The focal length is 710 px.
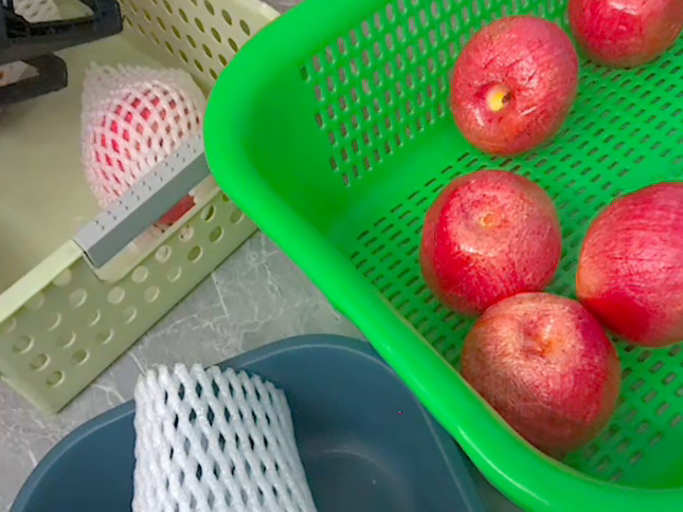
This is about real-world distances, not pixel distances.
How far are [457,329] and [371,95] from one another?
11.9 centimetres

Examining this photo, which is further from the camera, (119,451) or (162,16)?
(162,16)

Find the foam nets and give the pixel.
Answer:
(210, 480)

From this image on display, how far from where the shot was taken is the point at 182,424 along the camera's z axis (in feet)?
0.811

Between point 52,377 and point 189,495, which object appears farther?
point 52,377

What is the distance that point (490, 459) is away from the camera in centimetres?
20.1

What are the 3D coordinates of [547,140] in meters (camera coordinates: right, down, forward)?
(0.111, -0.056, 0.398)

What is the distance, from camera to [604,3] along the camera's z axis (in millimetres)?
384

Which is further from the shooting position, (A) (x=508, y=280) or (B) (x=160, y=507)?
(A) (x=508, y=280)

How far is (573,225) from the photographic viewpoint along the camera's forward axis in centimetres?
36.3

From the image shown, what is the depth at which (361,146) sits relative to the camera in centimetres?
38.1

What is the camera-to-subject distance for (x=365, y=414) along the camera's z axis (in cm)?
29.3

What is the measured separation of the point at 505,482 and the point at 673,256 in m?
0.125

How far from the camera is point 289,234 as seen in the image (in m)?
0.261

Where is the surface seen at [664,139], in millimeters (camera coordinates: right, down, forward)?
(168, -55, 386)

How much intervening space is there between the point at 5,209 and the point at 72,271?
6.43 inches

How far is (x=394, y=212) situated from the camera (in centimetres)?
38.9

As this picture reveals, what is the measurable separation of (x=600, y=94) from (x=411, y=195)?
12.0 centimetres
